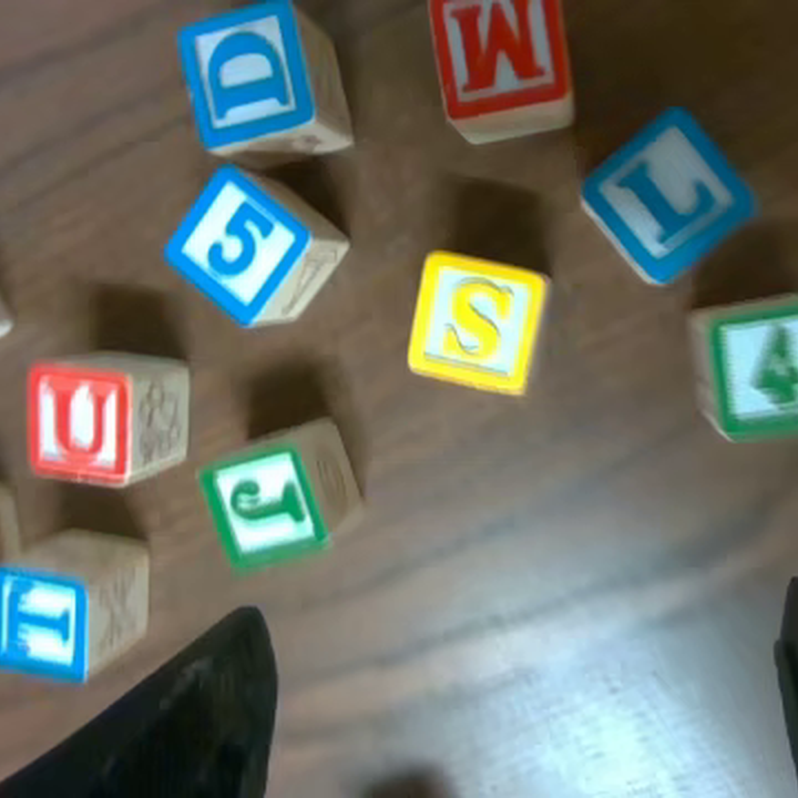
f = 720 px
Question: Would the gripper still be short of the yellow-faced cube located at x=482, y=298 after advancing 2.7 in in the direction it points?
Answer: yes

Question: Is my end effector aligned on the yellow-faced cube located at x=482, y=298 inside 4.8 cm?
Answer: yes

